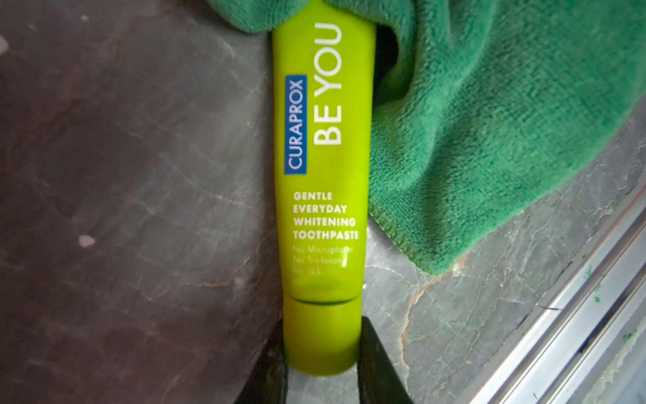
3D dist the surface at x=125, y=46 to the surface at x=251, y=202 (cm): 6.6
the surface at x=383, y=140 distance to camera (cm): 8.9
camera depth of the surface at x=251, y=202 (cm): 9.4
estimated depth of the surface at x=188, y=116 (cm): 8.6
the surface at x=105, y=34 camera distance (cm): 7.8
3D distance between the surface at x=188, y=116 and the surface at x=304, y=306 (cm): 7.8
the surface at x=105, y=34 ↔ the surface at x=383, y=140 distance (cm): 10.4
